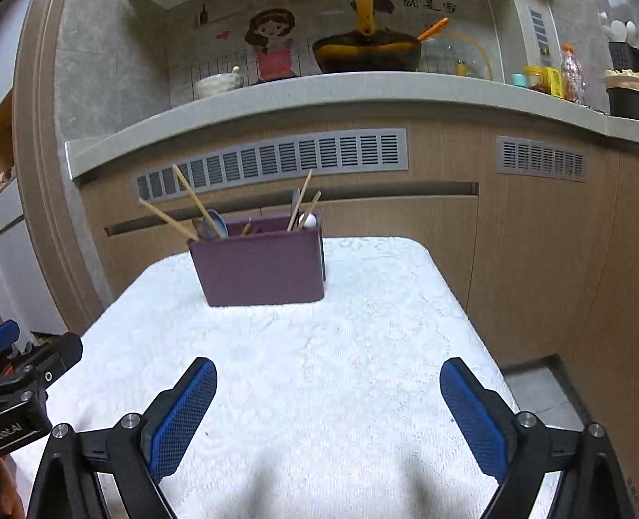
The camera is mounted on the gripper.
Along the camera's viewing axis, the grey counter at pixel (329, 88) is forty-three centimetres out.
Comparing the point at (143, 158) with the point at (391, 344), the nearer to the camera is the point at (391, 344).
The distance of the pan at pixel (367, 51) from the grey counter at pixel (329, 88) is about twenty-five centimetres.
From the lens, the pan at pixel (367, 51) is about fifty-five centimetres away.
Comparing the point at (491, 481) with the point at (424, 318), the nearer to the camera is the point at (491, 481).
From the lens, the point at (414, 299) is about thirty-six centimetres away.
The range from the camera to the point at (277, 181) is fifty-three centimetres.
